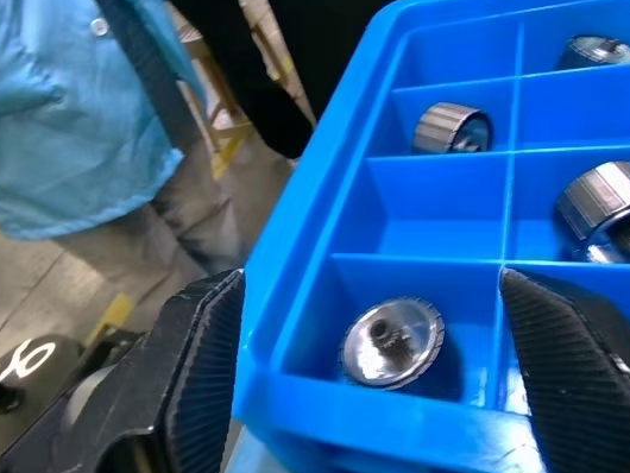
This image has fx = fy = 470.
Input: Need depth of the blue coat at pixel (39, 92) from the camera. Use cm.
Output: Approximately 55.1 cm.
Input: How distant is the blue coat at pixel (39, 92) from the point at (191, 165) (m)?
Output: I get 0.298 m.
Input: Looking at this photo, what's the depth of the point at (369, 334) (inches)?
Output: The depth is 5.5 in.
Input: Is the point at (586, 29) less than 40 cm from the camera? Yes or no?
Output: yes
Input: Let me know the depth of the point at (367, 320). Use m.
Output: It's about 0.143 m away.
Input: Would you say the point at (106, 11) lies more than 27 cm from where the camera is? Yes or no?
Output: yes
